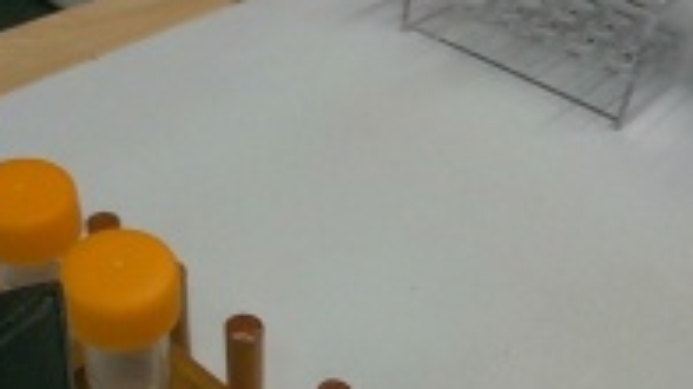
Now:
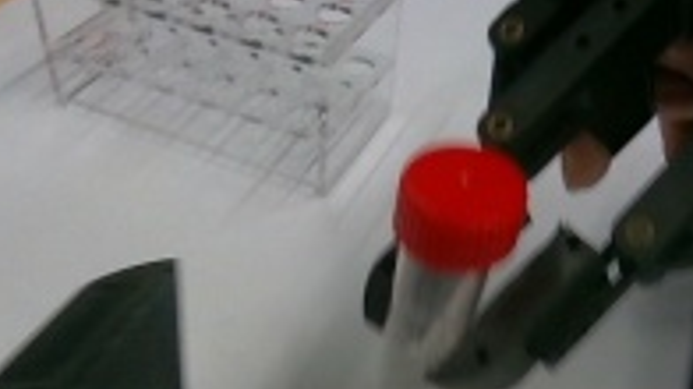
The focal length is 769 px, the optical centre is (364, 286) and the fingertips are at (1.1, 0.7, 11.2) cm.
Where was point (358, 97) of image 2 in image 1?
[660, 54]
